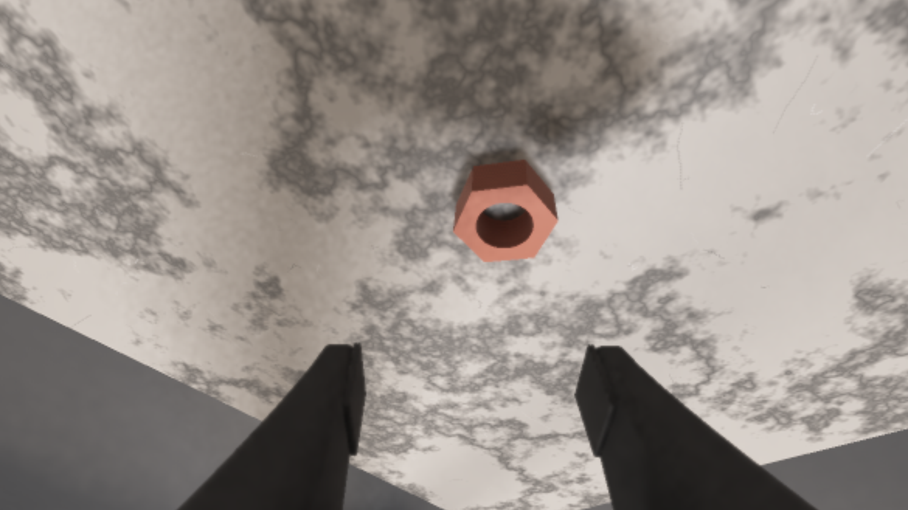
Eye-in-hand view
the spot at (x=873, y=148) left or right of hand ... Right
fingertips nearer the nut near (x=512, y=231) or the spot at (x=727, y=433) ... The nut near (x=512, y=231)
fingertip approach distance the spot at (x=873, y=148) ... 2.7in
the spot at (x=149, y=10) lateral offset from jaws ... 3.8in to the left
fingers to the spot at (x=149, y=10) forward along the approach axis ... 3.4in
